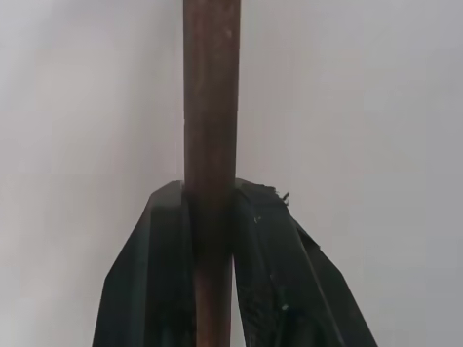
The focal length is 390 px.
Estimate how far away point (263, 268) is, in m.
0.064
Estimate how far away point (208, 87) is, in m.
0.080
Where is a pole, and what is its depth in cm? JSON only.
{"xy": [211, 70], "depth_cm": 7.9}
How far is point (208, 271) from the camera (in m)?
0.088
